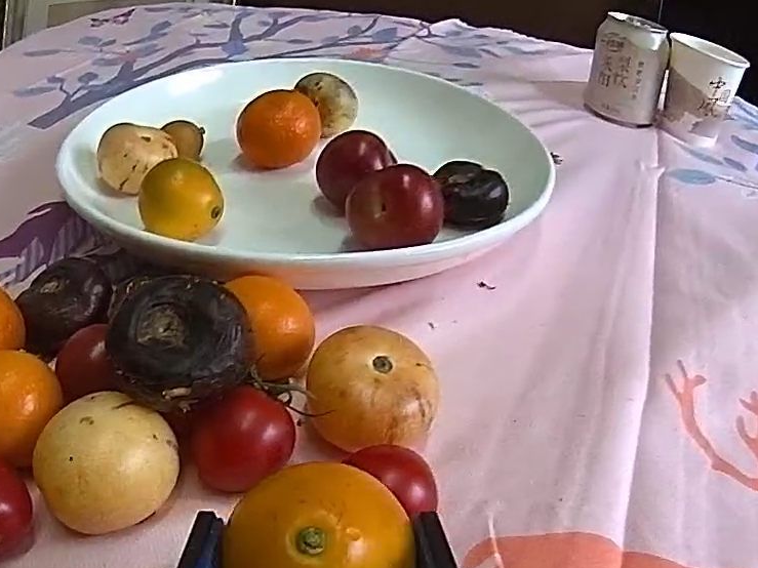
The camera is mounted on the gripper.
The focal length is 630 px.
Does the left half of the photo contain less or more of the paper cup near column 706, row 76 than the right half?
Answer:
Less.
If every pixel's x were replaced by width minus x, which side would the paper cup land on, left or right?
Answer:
Left.
